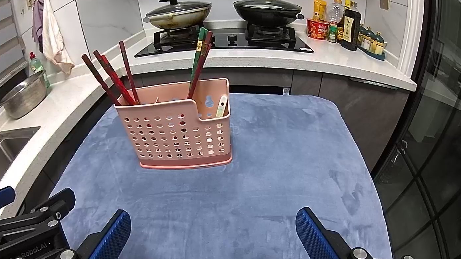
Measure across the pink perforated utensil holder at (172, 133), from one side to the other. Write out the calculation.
True size ≈ 15.9 cm
Edges: (170, 83), (178, 169)
Size in pixels = sqrt((178 - 170)^2 + (169 - 83)^2) = 86 px
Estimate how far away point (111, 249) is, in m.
0.080
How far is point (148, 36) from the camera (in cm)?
112.1
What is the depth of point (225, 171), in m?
0.377
